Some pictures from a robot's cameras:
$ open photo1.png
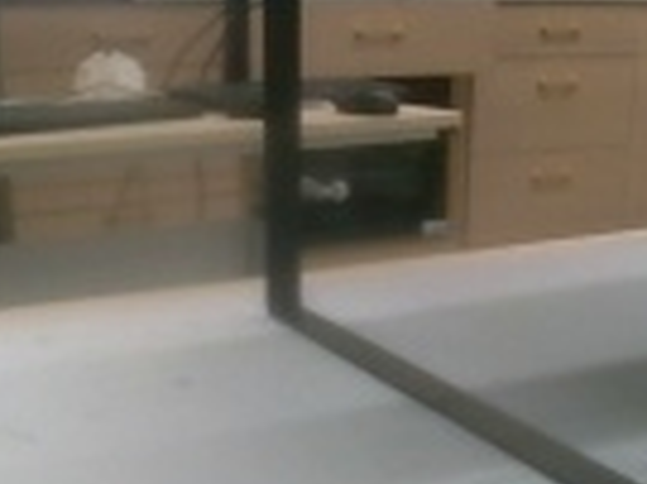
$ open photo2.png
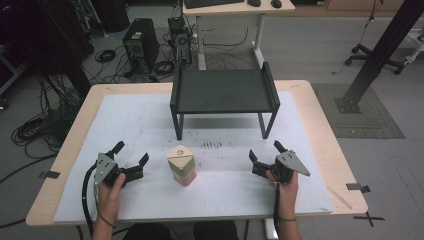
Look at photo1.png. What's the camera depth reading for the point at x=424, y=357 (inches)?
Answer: 13.7
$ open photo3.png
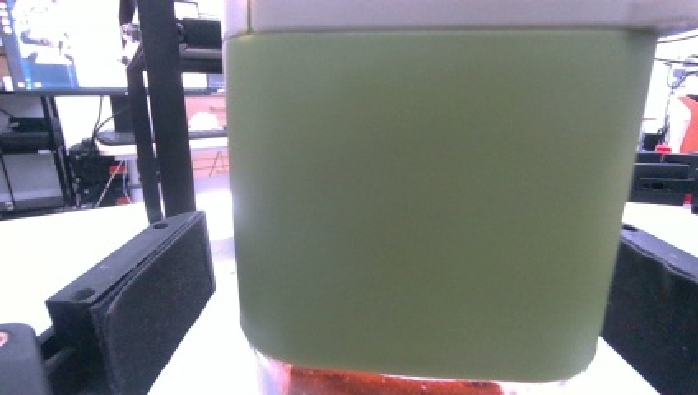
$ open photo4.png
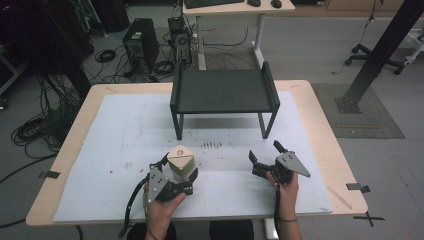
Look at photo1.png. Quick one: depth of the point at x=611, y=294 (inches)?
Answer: 16.7
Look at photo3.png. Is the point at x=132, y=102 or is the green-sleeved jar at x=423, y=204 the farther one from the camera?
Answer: point at x=132, y=102
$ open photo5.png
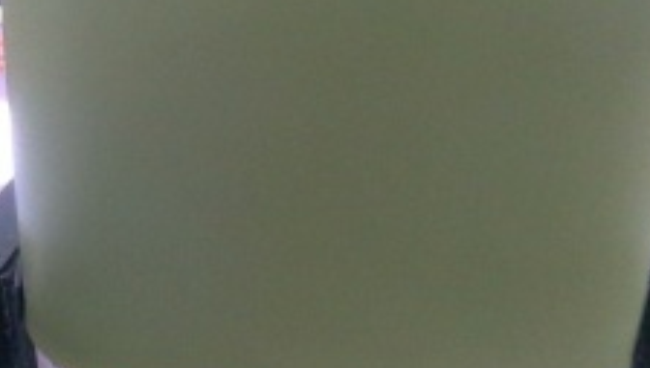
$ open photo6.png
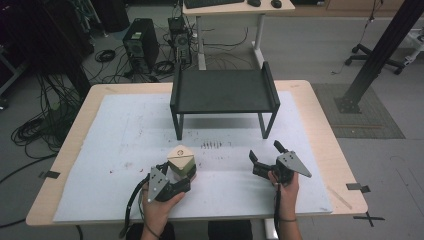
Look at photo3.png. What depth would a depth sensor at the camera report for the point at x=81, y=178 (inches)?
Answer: 91.5
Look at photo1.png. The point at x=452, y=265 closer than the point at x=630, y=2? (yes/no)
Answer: Yes
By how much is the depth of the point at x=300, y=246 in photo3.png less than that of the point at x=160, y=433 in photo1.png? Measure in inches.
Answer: 9.3
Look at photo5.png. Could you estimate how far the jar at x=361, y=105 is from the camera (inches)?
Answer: 1.6
